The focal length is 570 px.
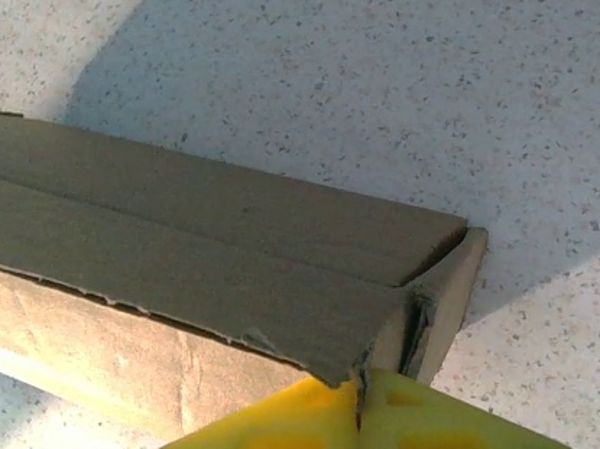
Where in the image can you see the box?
[177,241]

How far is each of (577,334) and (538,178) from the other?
73 mm

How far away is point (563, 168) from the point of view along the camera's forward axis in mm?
251

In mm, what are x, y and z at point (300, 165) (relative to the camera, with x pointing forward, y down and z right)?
(301, -32, 0)

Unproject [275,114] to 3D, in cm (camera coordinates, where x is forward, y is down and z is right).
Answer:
(30.9, -6.0, -1.3)

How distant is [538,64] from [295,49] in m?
0.13

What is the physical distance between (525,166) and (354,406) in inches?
8.34

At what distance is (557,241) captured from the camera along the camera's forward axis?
0.25 meters

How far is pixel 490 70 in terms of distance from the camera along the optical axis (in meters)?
0.27

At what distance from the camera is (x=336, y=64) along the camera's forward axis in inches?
11.74

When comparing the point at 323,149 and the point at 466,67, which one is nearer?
the point at 466,67

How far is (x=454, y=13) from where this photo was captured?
0.28 m

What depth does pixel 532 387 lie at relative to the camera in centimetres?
25.0

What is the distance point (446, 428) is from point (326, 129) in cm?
23.8

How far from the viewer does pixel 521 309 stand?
254 millimetres

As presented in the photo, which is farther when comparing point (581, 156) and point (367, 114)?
point (367, 114)

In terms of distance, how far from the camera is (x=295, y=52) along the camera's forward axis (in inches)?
12.11

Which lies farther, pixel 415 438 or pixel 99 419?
pixel 99 419
